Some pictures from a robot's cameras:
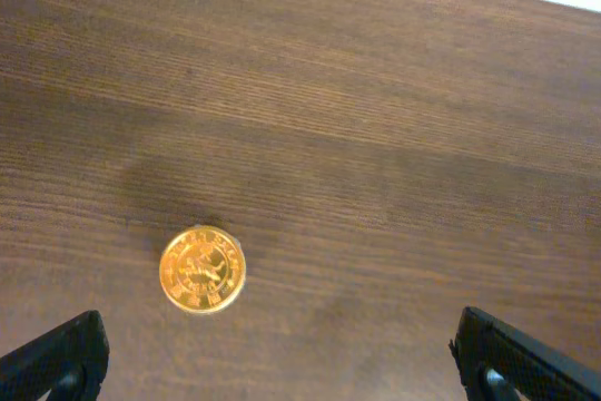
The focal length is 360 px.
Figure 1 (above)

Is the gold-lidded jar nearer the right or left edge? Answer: left
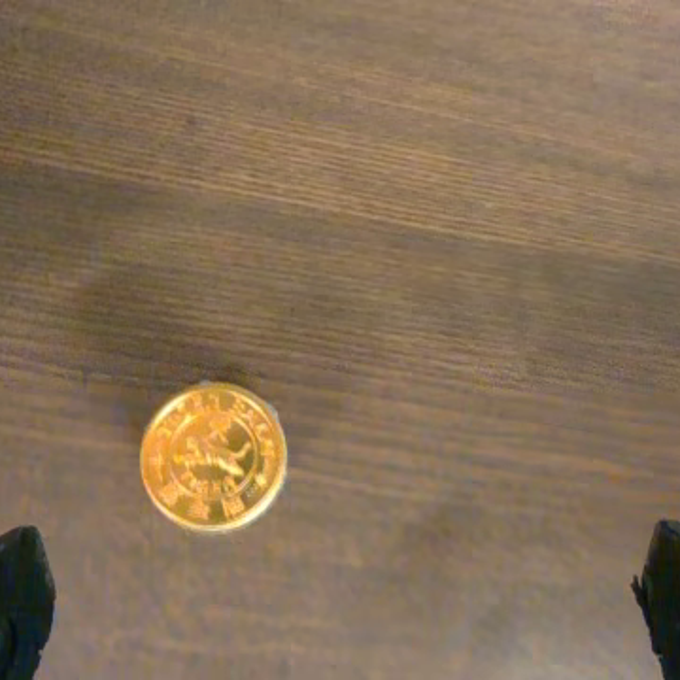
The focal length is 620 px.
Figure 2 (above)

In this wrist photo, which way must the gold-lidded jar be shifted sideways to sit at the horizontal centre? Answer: right
